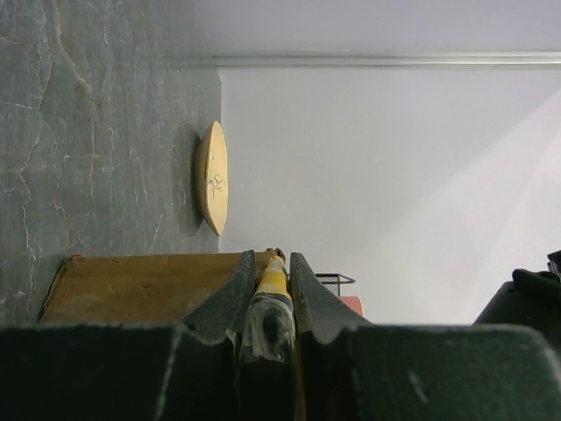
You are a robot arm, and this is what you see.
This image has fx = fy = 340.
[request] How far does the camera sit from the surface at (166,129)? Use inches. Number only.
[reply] 16.2
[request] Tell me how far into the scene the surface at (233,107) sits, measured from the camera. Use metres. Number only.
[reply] 0.818
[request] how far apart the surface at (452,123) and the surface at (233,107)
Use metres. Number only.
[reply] 0.528
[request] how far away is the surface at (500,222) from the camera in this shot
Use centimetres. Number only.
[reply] 79.5
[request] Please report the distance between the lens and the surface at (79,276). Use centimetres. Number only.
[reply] 20.2
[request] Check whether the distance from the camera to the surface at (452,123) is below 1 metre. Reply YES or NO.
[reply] YES.
